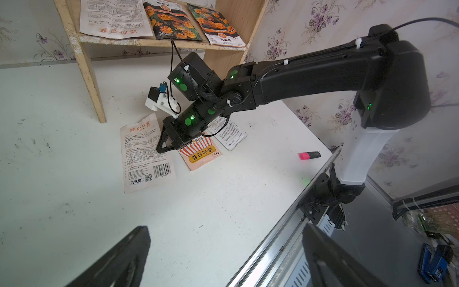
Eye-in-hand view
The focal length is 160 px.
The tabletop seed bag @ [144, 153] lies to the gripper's left.
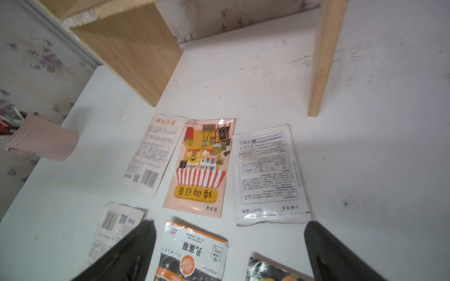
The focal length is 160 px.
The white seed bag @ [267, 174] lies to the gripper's right.
